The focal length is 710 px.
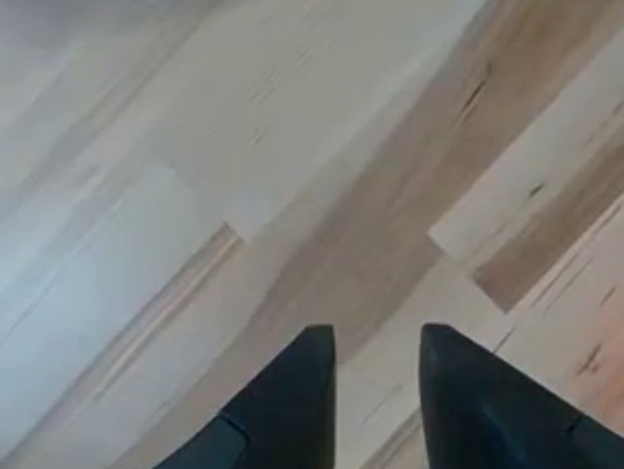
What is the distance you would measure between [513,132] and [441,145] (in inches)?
1.10

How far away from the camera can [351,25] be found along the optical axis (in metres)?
0.255

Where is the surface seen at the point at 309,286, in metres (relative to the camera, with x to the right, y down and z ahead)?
(-0.001, 0.019, 0.260)

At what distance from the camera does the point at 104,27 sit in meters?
0.248

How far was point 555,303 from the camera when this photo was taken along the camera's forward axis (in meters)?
0.269

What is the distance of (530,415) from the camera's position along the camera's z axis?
0.246ft

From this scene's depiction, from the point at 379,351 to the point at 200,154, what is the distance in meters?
0.098

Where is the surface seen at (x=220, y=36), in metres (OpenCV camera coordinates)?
(-0.032, -0.070, 0.251)

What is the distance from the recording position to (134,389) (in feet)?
0.846

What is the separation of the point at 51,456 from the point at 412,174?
0.167 meters

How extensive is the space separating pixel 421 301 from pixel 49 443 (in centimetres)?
14.5

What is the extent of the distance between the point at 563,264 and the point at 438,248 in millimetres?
49

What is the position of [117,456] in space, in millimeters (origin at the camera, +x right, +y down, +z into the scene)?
(-71, 81, 259)

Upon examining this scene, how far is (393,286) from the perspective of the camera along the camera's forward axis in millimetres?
263

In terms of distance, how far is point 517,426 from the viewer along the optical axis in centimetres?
7.2

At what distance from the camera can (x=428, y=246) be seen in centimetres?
26.3

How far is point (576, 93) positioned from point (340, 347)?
12.9cm

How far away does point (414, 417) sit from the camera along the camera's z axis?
26.8 cm
